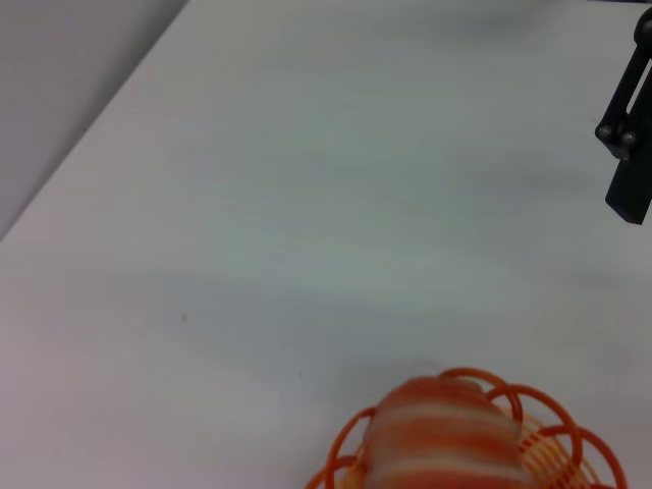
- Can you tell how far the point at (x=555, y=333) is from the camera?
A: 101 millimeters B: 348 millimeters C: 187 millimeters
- B
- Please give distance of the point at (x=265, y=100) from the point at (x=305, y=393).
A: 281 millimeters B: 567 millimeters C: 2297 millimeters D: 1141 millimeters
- A
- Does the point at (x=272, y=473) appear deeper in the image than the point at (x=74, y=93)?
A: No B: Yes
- A
